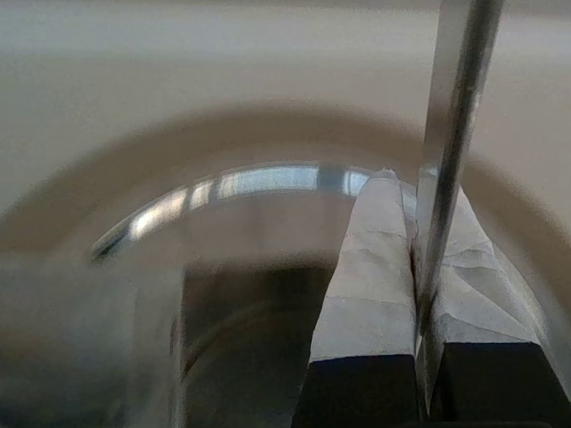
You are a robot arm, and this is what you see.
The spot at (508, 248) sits 9.7 in from the camera.
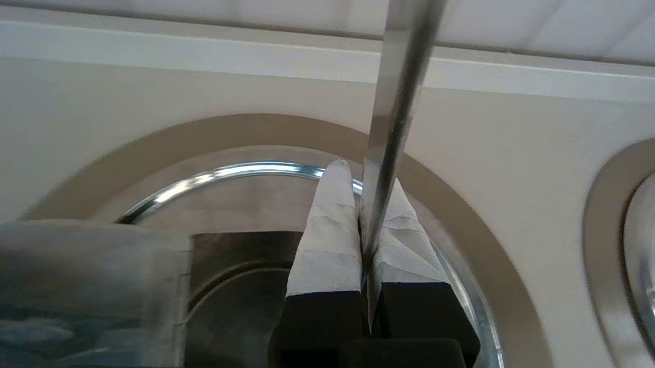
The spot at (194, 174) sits 9.1 in from the camera.
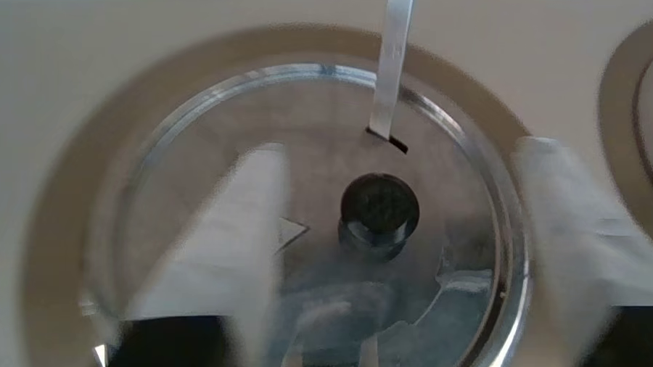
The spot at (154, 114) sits 12.3 in from the camera.
